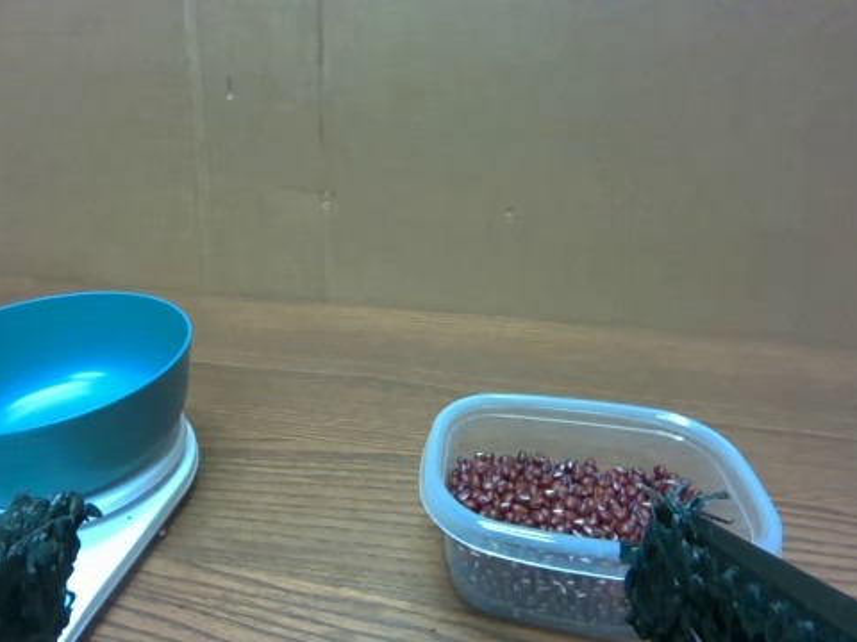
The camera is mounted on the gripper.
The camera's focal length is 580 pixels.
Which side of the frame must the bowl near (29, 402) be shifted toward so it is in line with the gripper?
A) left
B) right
B) right
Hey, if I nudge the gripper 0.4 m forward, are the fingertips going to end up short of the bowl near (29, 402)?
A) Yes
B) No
B) No
